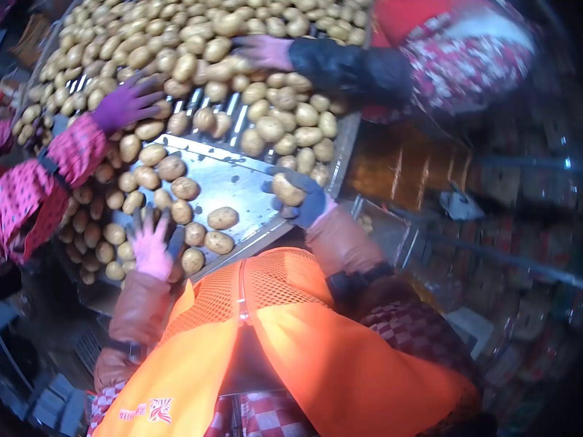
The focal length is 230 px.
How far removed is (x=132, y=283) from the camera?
0.336 metres

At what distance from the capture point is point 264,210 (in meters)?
0.543

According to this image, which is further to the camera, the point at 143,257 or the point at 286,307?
the point at 143,257

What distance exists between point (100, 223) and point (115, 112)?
0.953 ft

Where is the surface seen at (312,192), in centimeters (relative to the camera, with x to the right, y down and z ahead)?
(3.7, -4.4, 38.8)

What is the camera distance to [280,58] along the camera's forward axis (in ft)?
1.234

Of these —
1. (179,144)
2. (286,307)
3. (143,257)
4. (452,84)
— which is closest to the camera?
(286,307)

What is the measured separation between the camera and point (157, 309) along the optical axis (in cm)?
33.8

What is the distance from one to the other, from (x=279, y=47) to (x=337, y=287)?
18.79 inches

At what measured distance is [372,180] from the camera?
40.76 inches

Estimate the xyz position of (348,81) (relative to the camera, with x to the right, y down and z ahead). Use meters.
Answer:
(0.118, -0.265, 0.369)

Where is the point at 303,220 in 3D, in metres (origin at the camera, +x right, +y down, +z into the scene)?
(0.023, 0.003, 0.422)

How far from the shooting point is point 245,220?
539 millimetres

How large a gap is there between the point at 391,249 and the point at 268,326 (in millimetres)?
727

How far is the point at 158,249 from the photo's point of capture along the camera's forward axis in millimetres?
407

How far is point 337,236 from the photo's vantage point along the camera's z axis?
381 millimetres

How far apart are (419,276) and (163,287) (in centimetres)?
171.1

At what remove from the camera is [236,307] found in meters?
0.240

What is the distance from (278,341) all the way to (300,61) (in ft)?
1.502

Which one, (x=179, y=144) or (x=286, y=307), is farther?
(x=179, y=144)

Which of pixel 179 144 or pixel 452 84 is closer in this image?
pixel 452 84

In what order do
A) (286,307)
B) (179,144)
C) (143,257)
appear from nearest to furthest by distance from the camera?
(286,307) < (143,257) < (179,144)

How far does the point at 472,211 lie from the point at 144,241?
1.963 meters
